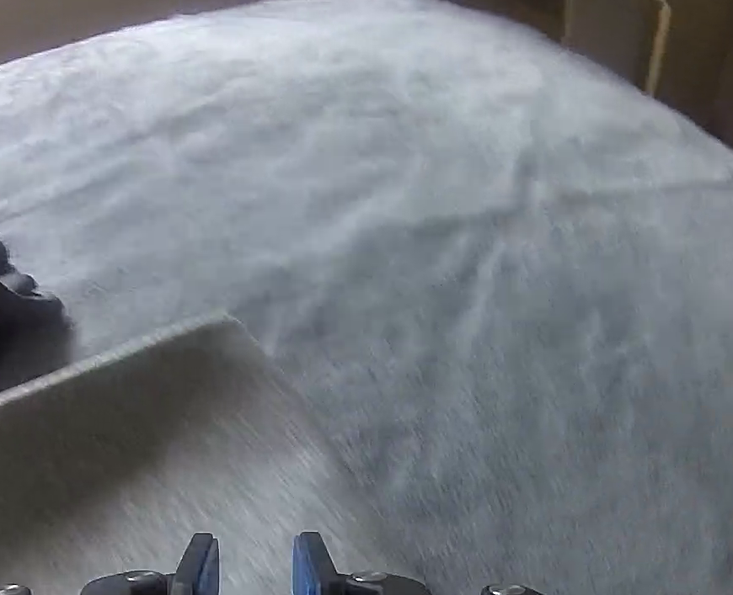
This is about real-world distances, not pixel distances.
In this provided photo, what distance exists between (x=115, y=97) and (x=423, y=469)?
56.7cm

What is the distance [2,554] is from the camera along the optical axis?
0.17m

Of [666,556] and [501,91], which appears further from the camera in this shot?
[501,91]

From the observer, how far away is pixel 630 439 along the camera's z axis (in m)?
0.31

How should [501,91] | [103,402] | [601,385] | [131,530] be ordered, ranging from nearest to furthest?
[131,530] → [103,402] → [601,385] → [501,91]

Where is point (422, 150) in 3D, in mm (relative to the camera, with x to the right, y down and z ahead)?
(51, -128, 534)

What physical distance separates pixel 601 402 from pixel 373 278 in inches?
6.28

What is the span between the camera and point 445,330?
36.7cm

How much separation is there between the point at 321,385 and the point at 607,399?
0.16m

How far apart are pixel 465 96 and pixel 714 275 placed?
1.056 feet

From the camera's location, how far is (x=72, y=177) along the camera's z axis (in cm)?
51.1

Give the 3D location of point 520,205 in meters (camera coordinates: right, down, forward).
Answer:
(0.119, -0.072, 0.473)

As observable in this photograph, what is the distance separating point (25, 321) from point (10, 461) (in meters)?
0.19

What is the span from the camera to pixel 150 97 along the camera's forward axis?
644mm

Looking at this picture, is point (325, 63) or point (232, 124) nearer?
point (232, 124)

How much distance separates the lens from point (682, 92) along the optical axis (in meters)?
1.26

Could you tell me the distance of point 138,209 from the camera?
465 mm

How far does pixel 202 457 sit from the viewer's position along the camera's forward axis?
0.20 metres

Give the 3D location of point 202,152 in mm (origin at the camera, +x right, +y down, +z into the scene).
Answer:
(-139, -131, 532)

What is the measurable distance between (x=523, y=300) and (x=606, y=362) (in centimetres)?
6.7

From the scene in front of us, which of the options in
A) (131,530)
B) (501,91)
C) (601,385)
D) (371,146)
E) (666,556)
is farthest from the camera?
(501,91)

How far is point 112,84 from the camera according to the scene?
0.69 meters

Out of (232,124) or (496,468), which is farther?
(232,124)
